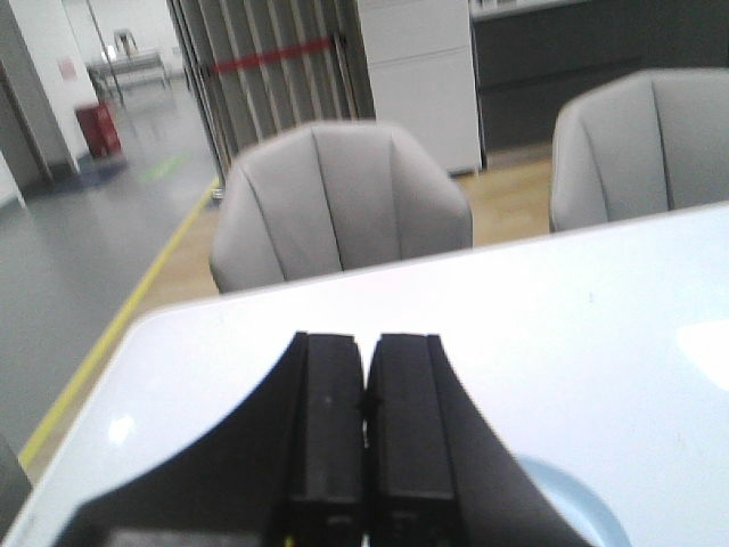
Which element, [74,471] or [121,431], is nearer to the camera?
[74,471]

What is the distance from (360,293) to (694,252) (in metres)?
0.452

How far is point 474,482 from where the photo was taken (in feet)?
0.245

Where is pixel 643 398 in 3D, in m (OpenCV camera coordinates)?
(0.260, 0.140, 0.527)

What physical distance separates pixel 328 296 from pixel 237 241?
28.3 centimetres

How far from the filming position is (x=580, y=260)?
782 millimetres

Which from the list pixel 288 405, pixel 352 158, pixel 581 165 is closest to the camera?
pixel 288 405

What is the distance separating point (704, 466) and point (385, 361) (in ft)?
1.520

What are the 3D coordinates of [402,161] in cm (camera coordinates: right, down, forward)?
(7.3, -17.0, 109.4)

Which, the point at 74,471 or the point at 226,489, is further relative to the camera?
the point at 74,471

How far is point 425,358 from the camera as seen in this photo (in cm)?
10.5

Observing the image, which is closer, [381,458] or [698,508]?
[381,458]

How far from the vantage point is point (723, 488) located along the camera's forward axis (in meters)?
0.428

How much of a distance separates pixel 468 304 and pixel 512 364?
0.448 feet

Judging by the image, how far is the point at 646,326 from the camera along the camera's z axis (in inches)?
24.54

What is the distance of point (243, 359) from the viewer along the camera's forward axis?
703 mm

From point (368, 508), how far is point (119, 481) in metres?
0.565

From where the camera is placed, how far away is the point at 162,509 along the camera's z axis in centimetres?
6.4

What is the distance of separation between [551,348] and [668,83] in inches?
27.01

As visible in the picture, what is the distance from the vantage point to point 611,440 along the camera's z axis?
0.490m

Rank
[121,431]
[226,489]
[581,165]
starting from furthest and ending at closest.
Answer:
[581,165], [121,431], [226,489]

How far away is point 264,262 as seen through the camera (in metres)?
1.067

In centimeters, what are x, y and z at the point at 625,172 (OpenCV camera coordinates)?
(47.2, -13.7, 101.9)
